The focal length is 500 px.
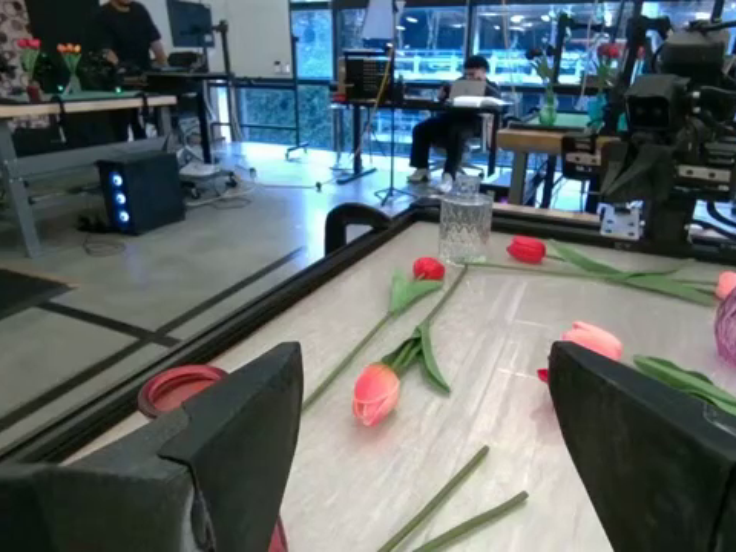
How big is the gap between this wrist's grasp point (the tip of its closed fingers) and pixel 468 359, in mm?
327

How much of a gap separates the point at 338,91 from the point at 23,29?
214.6 cm

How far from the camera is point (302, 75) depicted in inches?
199.75

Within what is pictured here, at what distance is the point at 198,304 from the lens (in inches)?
96.13

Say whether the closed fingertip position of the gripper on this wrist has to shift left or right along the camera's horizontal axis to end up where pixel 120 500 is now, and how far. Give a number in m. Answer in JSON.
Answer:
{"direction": "left", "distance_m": 0.035}

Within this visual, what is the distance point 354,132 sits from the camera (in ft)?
15.342

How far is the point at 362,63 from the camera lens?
3.987 meters

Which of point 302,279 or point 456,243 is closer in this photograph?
point 302,279

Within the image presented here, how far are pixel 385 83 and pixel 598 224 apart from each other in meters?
3.552

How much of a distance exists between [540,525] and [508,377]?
0.143 meters

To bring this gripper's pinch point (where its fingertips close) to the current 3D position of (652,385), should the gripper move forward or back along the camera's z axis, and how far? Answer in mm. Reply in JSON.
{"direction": "back", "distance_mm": 29}

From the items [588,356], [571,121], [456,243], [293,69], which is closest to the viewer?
[588,356]

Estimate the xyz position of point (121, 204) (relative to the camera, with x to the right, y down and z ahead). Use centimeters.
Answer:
(-164.6, -47.7, 335.3)

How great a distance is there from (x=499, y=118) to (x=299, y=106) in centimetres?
220.0

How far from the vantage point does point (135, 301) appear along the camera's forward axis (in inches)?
97.52

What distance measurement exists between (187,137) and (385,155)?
1841 millimetres

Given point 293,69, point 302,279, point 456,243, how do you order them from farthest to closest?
1. point 293,69
2. point 456,243
3. point 302,279

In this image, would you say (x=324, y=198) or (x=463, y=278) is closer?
(x=463, y=278)

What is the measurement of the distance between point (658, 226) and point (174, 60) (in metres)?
4.132

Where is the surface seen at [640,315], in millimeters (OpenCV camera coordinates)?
(279, 40, 499)

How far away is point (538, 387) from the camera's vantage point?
0.388 meters

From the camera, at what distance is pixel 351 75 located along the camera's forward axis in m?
4.048

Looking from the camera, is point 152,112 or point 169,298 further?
point 152,112

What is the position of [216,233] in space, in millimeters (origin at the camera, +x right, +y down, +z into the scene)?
(-1039, -290, 3449)

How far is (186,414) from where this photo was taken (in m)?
0.072

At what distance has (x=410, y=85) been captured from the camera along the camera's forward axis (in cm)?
425.3

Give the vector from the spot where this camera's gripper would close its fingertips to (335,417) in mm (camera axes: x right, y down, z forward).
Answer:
(-36, 81, 246)
